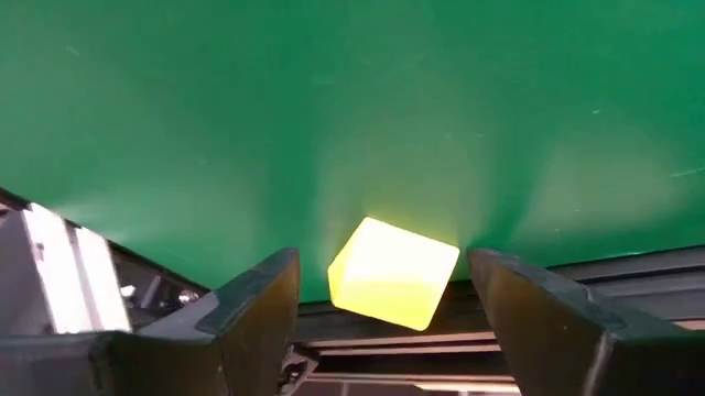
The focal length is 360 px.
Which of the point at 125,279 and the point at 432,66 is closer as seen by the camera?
the point at 432,66

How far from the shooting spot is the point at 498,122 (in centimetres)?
6.6

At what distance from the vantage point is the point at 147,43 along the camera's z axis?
2.56 inches

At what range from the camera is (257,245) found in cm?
12.8

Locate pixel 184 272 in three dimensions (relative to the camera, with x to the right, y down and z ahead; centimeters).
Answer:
(-8.0, 3.3, 16.4)

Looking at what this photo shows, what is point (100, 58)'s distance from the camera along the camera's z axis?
0.069 meters

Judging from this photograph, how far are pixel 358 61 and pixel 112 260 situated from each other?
15.4cm

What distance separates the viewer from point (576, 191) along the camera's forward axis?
7.9cm

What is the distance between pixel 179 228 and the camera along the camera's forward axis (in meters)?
0.127

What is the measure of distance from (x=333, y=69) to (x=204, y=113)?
33 millimetres

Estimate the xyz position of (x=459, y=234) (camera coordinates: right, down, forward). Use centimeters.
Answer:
(2.8, 1.0, 10.1)

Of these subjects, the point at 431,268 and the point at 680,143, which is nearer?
the point at 680,143

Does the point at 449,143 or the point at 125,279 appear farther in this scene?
the point at 125,279

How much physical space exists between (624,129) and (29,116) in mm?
131

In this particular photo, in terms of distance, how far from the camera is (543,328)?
0.074m

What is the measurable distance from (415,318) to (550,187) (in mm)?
52

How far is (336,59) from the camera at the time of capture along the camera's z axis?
0.203ft

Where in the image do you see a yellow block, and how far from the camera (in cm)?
(393, 273), 10.1 cm
